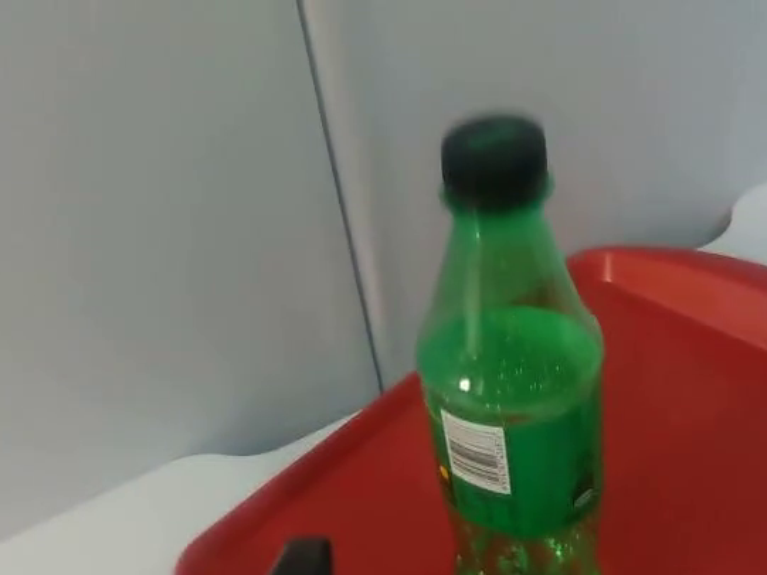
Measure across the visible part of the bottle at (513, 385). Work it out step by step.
Physical size ≈ 5.7 cm
Opposite edges: (422, 384), (598, 386)
Size in pixels = √((598 − 422)² + (386 − 384)²) = 176 px
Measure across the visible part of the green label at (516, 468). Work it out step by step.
Physical size ≈ 5.7 cm
Opposite edges: (441, 479), (599, 457)
Size in pixels = √((599 − 441)² + (479 − 457)²) = 160 px
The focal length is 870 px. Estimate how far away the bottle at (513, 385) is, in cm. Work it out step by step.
Distance from the camera = focal length × physical size / size in pixels = 870 × 5.7 / 176 = 28.2 cm
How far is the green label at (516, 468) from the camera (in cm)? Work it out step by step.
Distance from the camera = focal length × physical size / size in pixels = 870 × 5.7 / 160 = 31.0 cm
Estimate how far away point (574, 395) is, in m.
0.278
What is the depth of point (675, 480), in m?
0.442
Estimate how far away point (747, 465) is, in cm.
44.2
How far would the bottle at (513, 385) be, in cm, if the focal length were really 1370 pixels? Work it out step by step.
Distance from the camera = focal length × physical size / size in pixels = 1370 × 5.7 / 176 = 44.4 cm
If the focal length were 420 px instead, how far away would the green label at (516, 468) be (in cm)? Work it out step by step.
Distance from the camera = focal length × physical size / size in pixels = 420 × 5.7 / 160 = 15.0 cm
